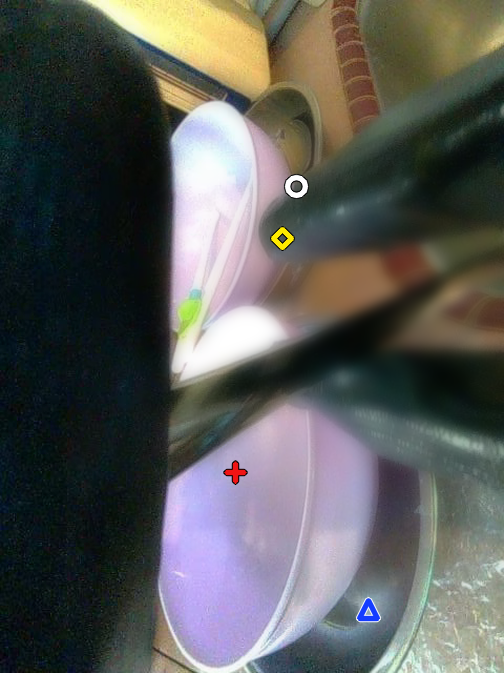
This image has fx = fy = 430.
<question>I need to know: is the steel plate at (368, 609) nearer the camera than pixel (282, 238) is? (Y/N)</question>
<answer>N</answer>
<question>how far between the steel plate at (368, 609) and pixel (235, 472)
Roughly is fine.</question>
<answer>approximately 3 inches</answer>
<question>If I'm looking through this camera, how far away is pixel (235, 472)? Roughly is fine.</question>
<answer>approximately 9 inches</answer>
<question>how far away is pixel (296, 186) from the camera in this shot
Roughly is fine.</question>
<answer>approximately 3 inches</answer>
